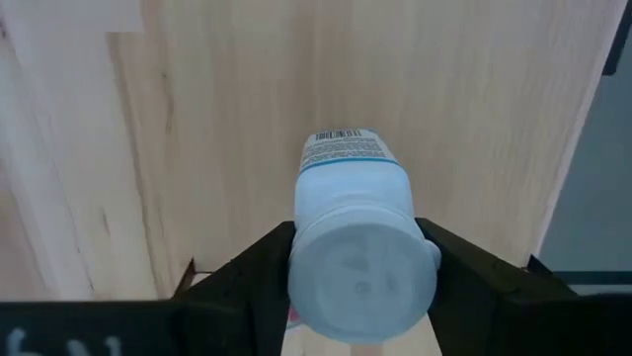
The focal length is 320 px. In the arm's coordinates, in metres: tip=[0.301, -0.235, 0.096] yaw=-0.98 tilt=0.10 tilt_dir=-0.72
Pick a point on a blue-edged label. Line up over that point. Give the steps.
Blue-edged label: at (346, 149)
Where the gripper would land: (351, 234)
Error right in the picture ≈ 0.000 m
Error up in the picture ≈ 0.027 m
Picture right, in the arm's axes = (cos(yaw), sin(yaw)) = (cos(-0.98), sin(-0.98)) = (0.557, -0.830)
Picture up, in the arm's axes = (-sin(yaw), cos(yaw)) = (0.830, 0.557)
Move = error right × picture right + error up × picture up = 0.000 × (0.557, -0.830) + 0.027 × (0.830, 0.557) = (0.022, 0.015) m
New position = tip + move = (0.301, -0.235) + (0.022, 0.015) = (0.323, -0.220) m
Length of the move = √(0.022² + 0.015²) = 0.027 m
Lined up already (within 0.02 m)? 0.027 ≥ 0.02, so no
